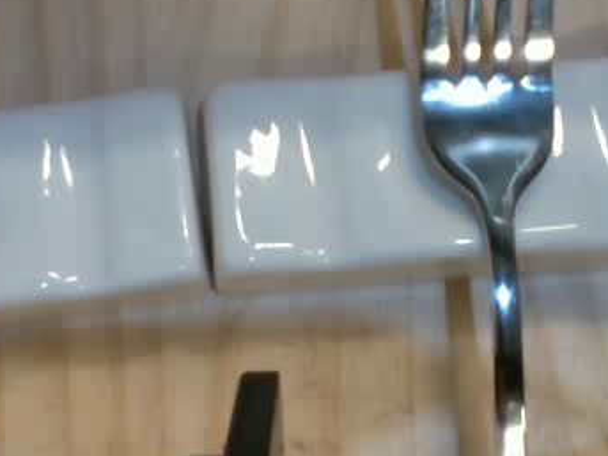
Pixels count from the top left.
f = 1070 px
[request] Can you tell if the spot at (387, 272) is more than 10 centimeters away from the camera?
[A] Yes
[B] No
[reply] A
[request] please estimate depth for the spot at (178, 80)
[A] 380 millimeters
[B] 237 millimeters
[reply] B
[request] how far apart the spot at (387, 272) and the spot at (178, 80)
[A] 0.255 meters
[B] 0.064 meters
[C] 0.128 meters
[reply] B
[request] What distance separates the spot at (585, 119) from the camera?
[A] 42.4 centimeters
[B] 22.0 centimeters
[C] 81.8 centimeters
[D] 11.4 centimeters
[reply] B
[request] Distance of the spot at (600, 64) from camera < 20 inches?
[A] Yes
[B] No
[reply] A
